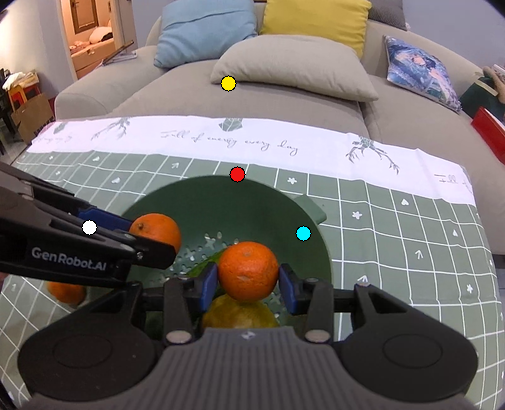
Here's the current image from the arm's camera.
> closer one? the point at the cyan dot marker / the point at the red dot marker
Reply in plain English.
The point at the cyan dot marker sits closer.
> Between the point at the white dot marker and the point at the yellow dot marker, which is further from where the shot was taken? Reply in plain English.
Looks like the point at the yellow dot marker.
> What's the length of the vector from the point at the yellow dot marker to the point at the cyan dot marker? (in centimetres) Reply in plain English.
It's about 53.7 cm.
